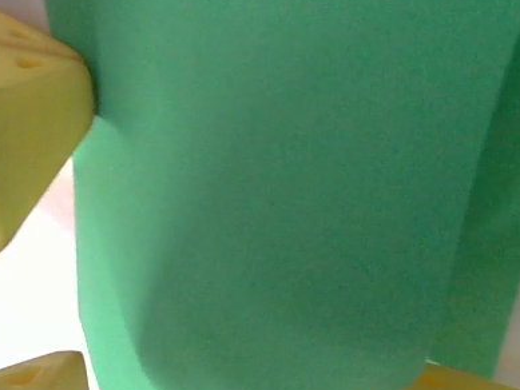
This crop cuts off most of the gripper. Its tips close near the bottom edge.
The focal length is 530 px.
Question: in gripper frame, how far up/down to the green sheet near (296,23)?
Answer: 59 mm up

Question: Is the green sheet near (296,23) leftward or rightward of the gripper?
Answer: right

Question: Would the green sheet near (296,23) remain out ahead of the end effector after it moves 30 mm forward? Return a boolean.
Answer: false

